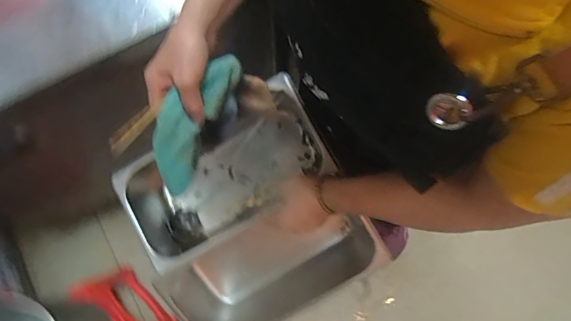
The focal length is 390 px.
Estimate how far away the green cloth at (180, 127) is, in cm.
46.3
